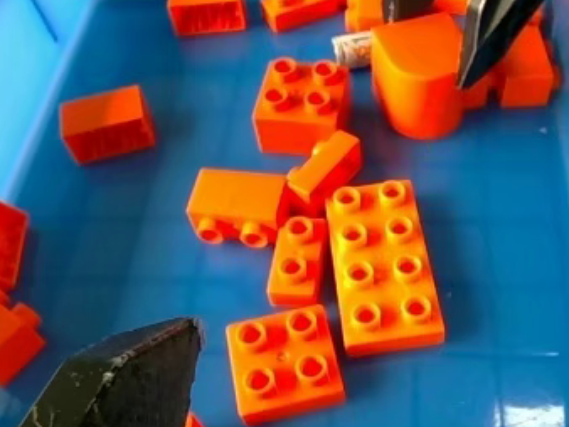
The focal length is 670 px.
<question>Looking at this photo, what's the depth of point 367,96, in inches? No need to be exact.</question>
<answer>11 inches</answer>
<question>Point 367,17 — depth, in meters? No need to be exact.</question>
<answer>0.28 meters</answer>
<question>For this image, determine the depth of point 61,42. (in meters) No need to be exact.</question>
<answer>0.30 meters</answer>
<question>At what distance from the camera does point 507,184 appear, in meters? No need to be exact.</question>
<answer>0.23 meters</answer>
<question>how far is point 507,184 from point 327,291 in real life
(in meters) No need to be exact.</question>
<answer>0.08 meters</answer>
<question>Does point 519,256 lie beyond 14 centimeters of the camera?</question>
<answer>yep</answer>
